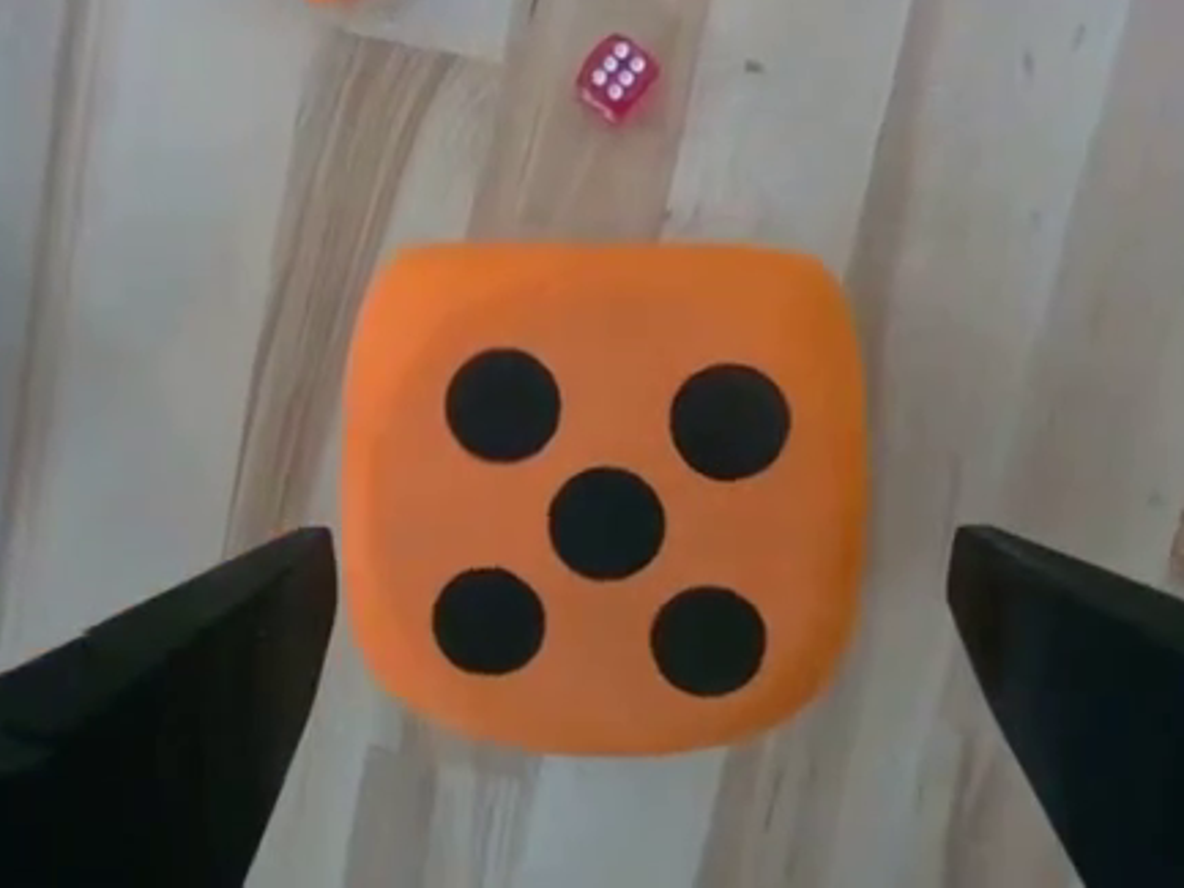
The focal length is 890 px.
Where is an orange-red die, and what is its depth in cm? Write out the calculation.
Location: (608, 482)
Endpoints: (343, 500), (865, 500)
Span in the image = 865 - 343 = 522 px
Real span ≈ 7.7 cm
Distance from the camera = focal length * real span / span in the image = 890 * 7.7 / 522 = 13.1 cm
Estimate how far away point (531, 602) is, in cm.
13.0
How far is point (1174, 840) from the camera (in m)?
0.074
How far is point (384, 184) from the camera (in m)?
0.203
